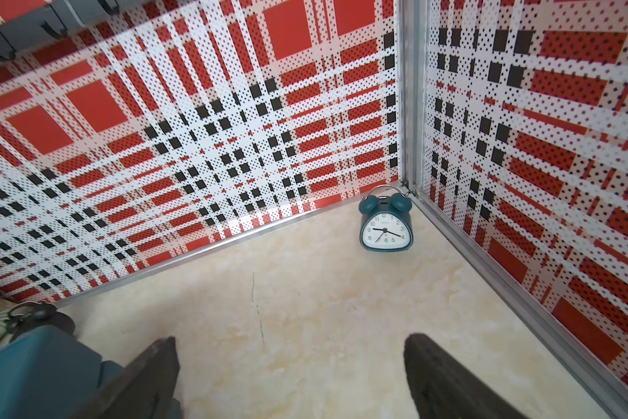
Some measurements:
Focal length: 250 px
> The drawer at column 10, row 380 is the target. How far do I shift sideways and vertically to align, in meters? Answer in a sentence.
Adjust 0.218 m left and 0.105 m down.
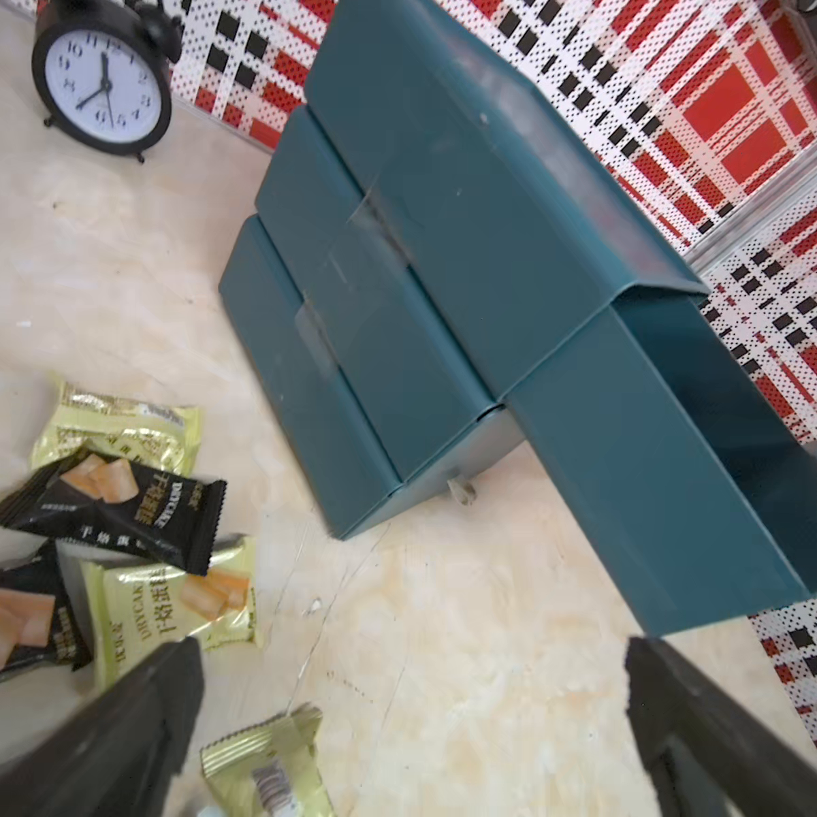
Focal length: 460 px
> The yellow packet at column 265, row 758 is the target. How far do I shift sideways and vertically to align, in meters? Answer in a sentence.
Adjust 0.065 m left and 0.137 m down.
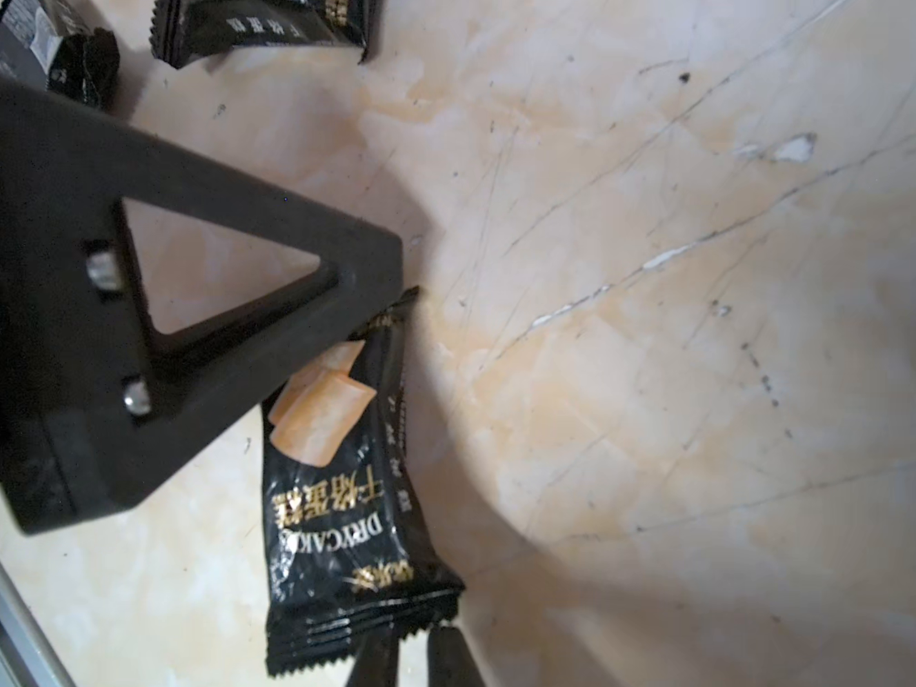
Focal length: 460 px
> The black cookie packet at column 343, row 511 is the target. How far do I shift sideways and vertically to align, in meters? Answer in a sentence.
Adjust 0.015 m left and 0.017 m up.
